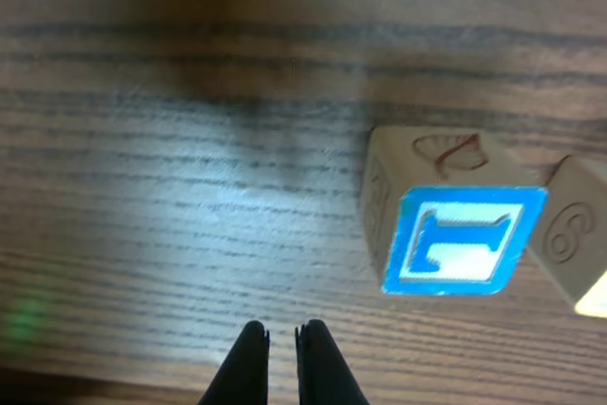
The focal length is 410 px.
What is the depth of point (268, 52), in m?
0.095
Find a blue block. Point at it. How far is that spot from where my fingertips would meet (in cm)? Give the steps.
Where the fingertips would meet: pixel (273, 342), depth ≈ 9.5 cm
Blue block: pixel (465, 225), depth ≈ 8.5 cm
Forward = object depth − fingertip depth = 8.5 − 9.5 = -1.0 cm
Right of the fingertips ≈ 4.0 cm
Down from the fingertips ≈ -2.8 cm
Total distance = √(forward² + right² + down²) = √((-1.0)² + 4.0² + (-2.8)²) = 5.0 cm
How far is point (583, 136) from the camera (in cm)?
10.8
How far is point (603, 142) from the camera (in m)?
0.109
